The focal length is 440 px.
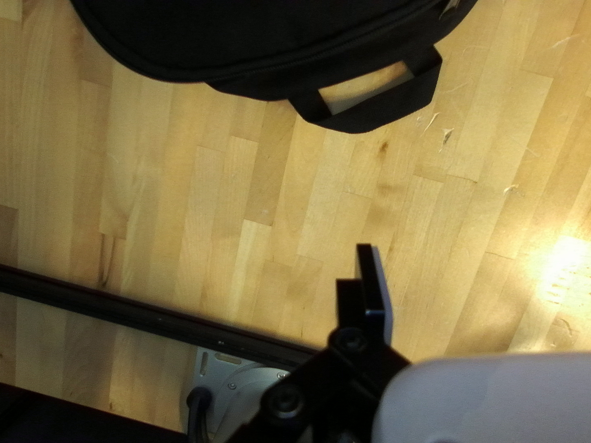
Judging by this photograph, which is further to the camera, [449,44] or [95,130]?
[95,130]

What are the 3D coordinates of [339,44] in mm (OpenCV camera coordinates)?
(31, -122, 303)

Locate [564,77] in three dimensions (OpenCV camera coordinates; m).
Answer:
(0.212, -0.114, 0.336)

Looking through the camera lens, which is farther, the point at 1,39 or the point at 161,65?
the point at 1,39

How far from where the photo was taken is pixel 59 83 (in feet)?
1.323

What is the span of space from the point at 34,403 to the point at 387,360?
56.3 cm

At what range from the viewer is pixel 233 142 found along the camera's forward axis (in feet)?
1.293

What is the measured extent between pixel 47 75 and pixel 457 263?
1.330 ft

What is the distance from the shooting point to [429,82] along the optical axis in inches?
13.75

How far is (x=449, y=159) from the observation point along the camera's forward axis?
0.368 metres

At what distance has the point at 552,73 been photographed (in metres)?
0.337

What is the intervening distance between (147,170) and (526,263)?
1.172 feet

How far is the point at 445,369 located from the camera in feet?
0.253

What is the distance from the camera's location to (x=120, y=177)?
16.57 inches

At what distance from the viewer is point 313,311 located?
430 millimetres

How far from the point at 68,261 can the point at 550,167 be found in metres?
0.463

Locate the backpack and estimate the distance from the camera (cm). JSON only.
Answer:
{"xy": [256, 33], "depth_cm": 31.0}

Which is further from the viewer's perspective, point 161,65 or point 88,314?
point 88,314
